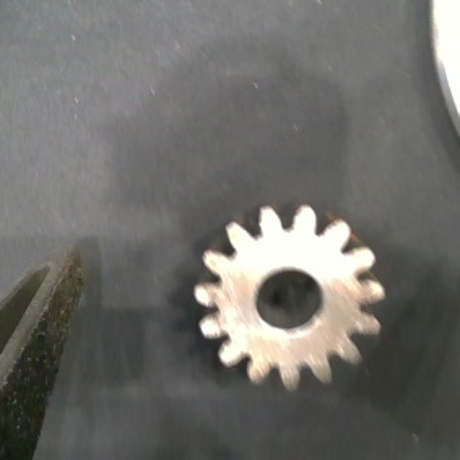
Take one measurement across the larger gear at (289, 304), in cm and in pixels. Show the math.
Physical span ≈ 3.8 cm
Endpoints: (289, 228), (289, 389)
Span in the image = 389 - 228 = 161 px
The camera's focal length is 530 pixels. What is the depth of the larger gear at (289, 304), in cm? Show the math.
Depth = focal length · physical span / span in the image = 530 · 3.8 / 161 = 12.5 cm
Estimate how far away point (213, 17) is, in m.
0.13
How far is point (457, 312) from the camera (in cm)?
14.2
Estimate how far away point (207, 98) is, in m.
0.13
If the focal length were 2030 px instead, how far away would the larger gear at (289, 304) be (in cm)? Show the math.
Depth = focal length · physical span / span in the image = 2030 · 3.8 / 161 = 47.9 cm
